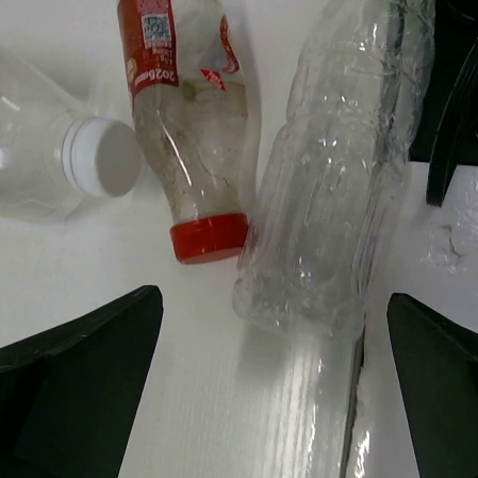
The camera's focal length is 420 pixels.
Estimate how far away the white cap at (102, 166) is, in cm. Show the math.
Actual size ≈ 3.8 cm
Opposite edges: (102, 118), (102, 196)
Size in the image = 196 - 118 = 78 px
Depth = focal length * actual size / size in the image = 420 * 3.8 / 78 = 20.5 cm
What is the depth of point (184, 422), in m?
0.229
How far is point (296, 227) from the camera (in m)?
0.231
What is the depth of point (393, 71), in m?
0.230
